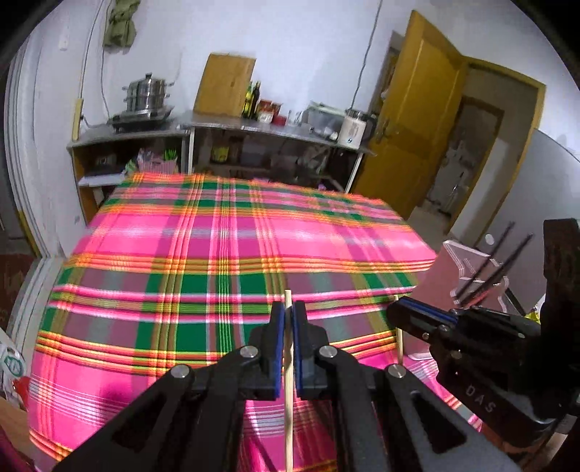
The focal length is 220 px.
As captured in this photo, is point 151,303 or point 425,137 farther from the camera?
point 425,137

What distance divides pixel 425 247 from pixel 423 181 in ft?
5.296

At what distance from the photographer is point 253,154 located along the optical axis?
4.578ft

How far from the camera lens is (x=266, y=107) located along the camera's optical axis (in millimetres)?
1248

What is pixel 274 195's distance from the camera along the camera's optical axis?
1.639ft

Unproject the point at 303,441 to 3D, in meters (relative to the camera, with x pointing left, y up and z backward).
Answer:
(-0.017, -0.183, -0.155)

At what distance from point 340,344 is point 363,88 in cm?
182.3

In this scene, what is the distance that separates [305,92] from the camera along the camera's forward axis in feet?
4.226

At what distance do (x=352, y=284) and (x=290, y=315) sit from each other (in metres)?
0.236

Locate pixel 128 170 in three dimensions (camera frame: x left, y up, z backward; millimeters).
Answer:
(846, 424, -918)

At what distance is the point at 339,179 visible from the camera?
153.1 cm

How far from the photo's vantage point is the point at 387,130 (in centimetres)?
125.7

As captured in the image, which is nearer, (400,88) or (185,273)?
(185,273)

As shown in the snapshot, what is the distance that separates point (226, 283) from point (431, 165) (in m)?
2.060

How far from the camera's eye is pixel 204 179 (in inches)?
19.36

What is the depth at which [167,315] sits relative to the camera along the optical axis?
22.3 cm

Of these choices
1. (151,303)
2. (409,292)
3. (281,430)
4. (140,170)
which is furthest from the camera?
(140,170)

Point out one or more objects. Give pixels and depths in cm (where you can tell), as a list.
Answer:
- yellow door (410, 120): 123.1 cm
- steel counter (254, 127): 104.6 cm
- pink plaid tablecloth (218, 236): 34.4 cm
- steamer pot (147, 96): 78.7 cm
- white kettle (353, 127): 112.0 cm
- pale wooden chopstick (288, 399)
